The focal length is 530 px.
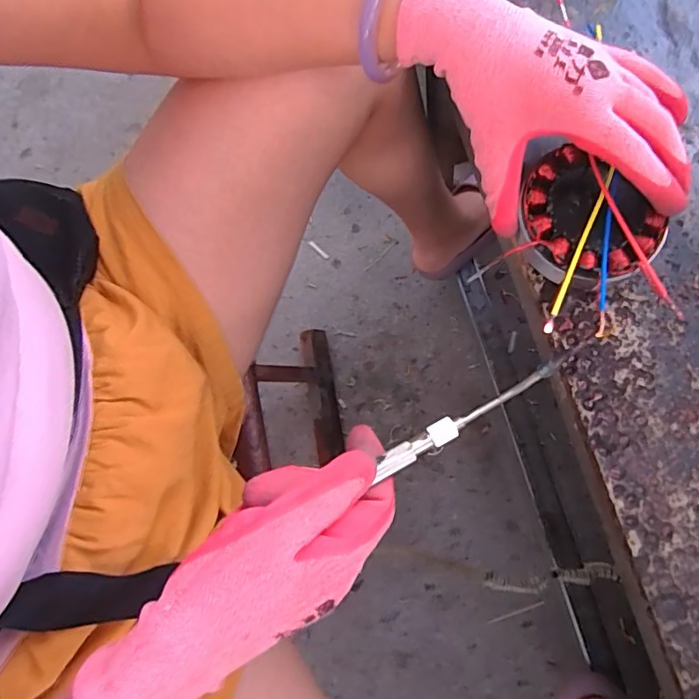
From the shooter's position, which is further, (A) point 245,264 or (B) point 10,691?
(A) point 245,264

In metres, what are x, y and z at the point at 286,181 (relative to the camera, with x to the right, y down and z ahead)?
(-0.045, -0.125, 0.389)

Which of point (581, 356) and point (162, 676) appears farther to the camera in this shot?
point (581, 356)

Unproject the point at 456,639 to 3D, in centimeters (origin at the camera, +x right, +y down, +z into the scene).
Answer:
(16.4, 42.4, 81.6)

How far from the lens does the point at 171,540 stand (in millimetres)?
379

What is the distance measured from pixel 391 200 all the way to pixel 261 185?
0.660ft

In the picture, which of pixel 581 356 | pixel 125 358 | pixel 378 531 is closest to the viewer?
pixel 378 531

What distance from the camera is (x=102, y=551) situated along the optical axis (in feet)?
1.10

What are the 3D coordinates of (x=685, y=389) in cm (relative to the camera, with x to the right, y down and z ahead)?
(20.2, 2.4, 29.6)

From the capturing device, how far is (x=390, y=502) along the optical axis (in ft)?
0.92

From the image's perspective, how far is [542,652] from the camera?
2.516 ft

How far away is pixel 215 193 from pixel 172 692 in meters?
0.29

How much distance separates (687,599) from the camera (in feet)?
0.92

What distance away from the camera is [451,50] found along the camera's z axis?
258mm

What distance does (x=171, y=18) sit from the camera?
0.29 m

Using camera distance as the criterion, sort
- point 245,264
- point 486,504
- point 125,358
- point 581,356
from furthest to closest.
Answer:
1. point 486,504
2. point 245,264
3. point 125,358
4. point 581,356

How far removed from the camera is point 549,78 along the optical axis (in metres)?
0.24

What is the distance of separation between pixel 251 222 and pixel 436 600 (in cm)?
66.1

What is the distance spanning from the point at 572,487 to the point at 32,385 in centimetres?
69.8

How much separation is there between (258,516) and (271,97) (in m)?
0.26

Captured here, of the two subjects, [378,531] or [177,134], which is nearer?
[378,531]

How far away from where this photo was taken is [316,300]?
0.93m

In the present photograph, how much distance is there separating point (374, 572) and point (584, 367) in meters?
0.61
